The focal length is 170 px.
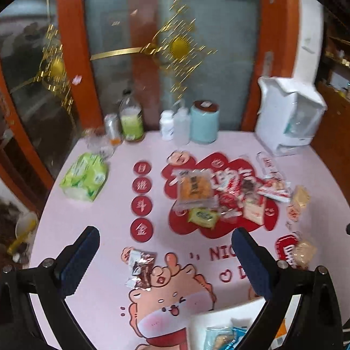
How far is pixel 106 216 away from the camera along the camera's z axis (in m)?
0.383

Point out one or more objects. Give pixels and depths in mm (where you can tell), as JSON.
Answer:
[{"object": "green tissue pack", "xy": [84, 180], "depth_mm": 405}, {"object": "brown wrapper", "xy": [142, 266], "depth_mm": 292}, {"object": "blue-wrapped snack", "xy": [229, 336]}, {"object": "teal canister", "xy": [204, 122], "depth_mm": 535}]

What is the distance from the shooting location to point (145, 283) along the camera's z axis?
0.895 feet

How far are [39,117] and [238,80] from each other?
2.863 feet

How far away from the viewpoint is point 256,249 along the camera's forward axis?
0.081m

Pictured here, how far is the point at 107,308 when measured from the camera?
0.766ft

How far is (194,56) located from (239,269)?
0.639 m

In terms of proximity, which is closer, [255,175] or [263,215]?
[263,215]

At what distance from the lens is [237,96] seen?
599 mm

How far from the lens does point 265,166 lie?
1.749 ft

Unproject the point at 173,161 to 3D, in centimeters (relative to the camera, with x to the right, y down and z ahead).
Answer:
(-0.5, -4.2, 52.6)

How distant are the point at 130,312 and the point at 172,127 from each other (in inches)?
21.37

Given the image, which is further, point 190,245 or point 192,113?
point 192,113

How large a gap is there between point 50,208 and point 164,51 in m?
0.616

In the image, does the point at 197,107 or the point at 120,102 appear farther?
the point at 120,102

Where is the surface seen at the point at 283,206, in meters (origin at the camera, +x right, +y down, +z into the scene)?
(0.334, 0.091, 0.420)

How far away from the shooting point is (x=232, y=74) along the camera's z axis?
523mm

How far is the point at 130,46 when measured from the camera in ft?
1.354
